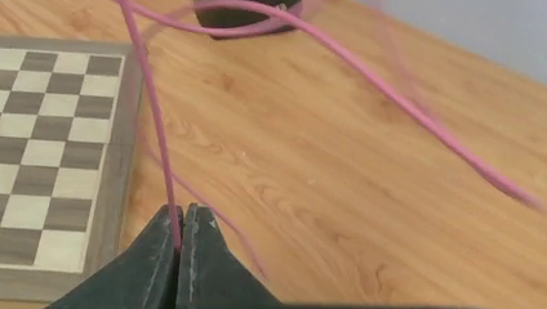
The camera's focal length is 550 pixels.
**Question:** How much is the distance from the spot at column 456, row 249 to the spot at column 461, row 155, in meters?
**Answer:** 0.106

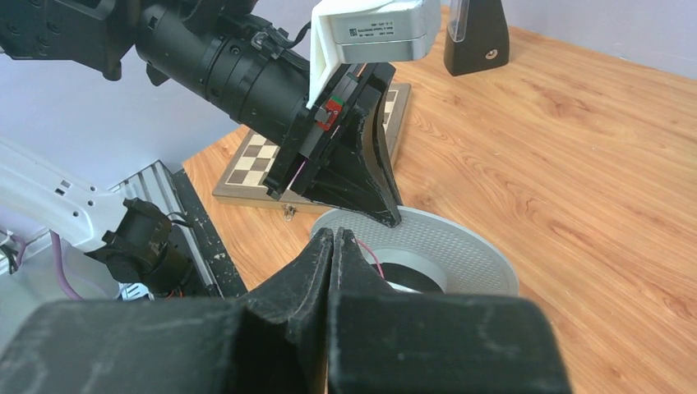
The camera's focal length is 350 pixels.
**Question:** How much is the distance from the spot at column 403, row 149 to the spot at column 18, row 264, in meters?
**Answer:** 0.715

